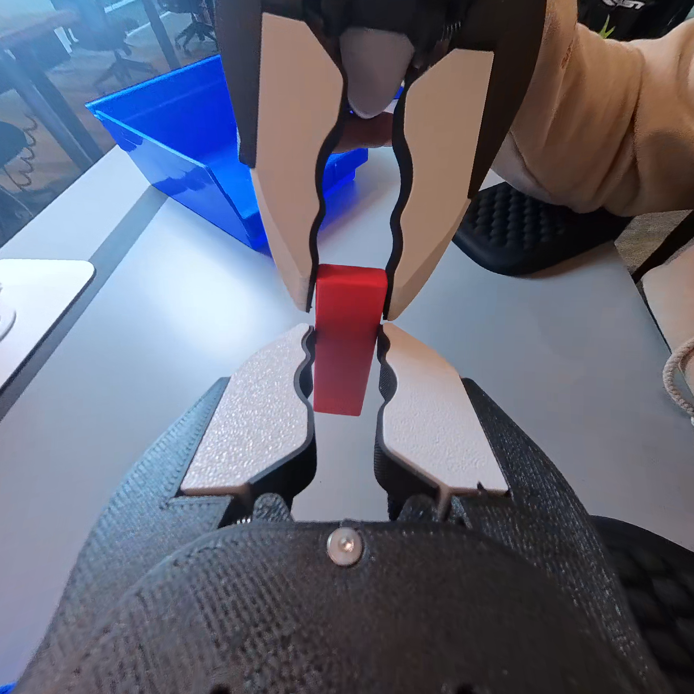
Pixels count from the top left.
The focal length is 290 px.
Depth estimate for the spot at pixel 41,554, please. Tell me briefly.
Roughly 7.8 in from the viewpoint.
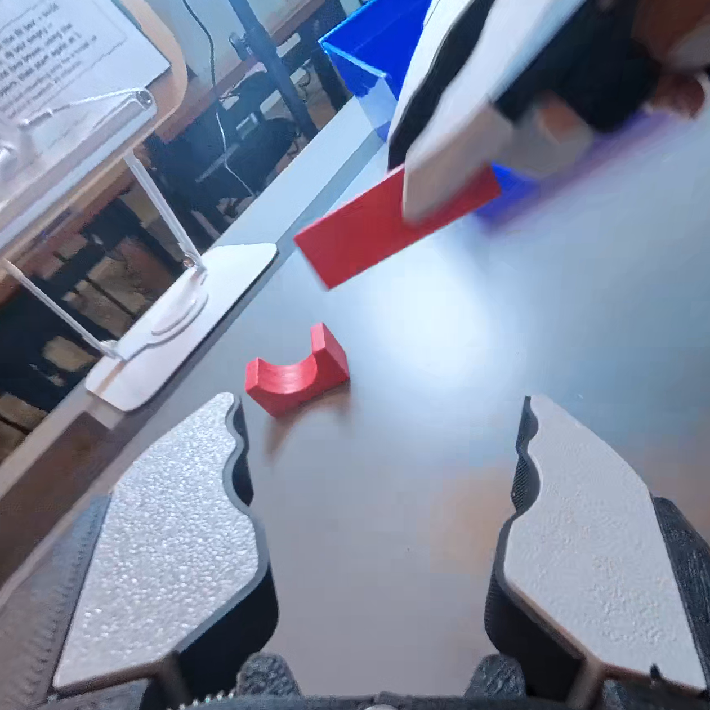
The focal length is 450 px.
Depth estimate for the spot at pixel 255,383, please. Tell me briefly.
Roughly 11.5 in from the viewpoint.
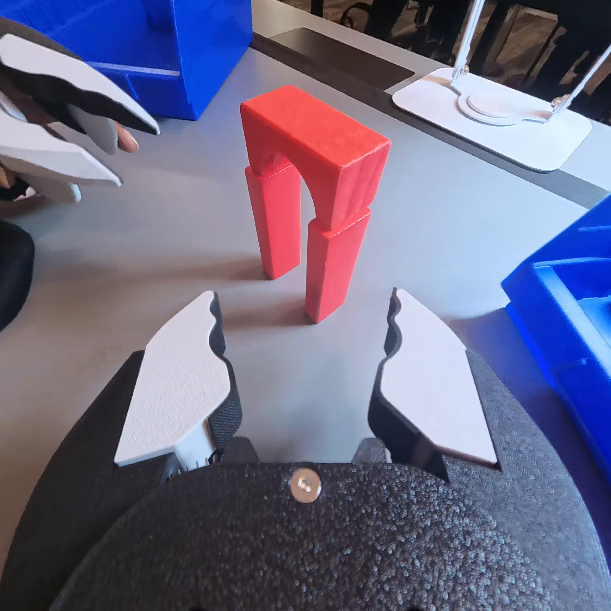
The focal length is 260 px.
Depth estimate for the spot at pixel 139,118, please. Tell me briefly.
Roughly 6.7 in from the viewpoint.
